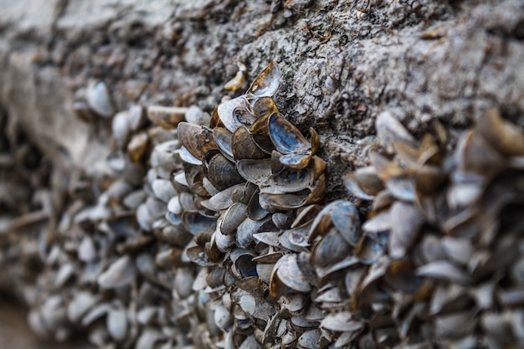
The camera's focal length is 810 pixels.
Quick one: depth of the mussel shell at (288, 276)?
About 410 mm
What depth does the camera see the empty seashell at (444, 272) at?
About 340 mm
